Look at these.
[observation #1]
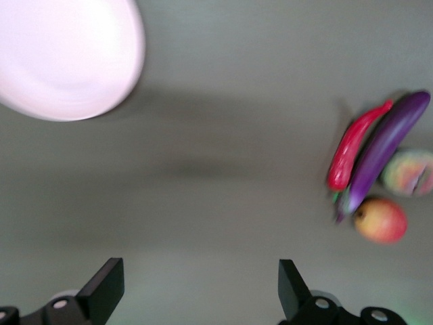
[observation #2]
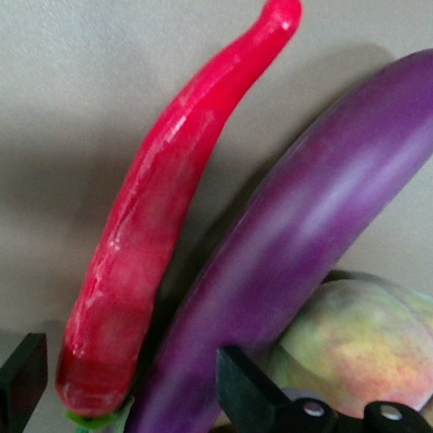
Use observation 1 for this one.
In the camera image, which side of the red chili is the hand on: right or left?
left
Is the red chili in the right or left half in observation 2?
left
